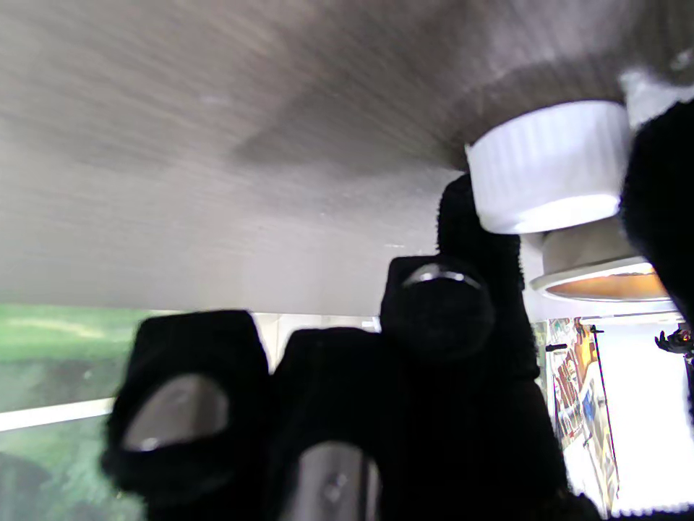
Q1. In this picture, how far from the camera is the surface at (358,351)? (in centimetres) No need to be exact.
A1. Roughly 8 cm from the viewpoint.

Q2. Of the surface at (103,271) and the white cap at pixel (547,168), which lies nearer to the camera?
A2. The closer one is the white cap at pixel (547,168).

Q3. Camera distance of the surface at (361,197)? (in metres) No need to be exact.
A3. The depth is 0.11 m.

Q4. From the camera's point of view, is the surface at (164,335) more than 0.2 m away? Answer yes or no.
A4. No

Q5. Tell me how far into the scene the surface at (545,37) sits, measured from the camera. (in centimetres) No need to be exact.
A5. The surface at (545,37) sits about 5 cm away.

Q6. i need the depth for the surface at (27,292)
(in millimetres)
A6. The surface at (27,292) sits about 257 mm away.

